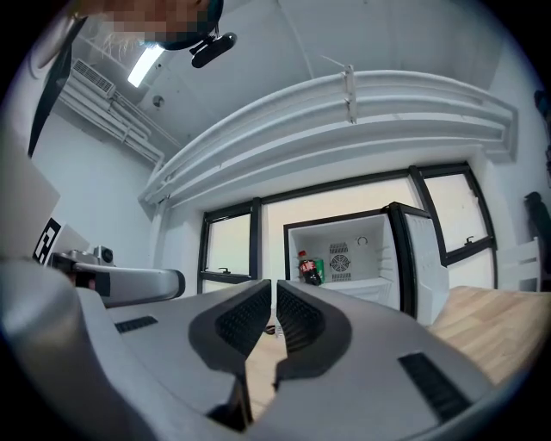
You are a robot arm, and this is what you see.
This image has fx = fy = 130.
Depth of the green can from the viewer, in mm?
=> Around 532 mm.
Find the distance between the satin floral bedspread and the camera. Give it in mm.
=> This photo doesn't show any satin floral bedspread.
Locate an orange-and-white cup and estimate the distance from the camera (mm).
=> This photo doesn't show any orange-and-white cup.
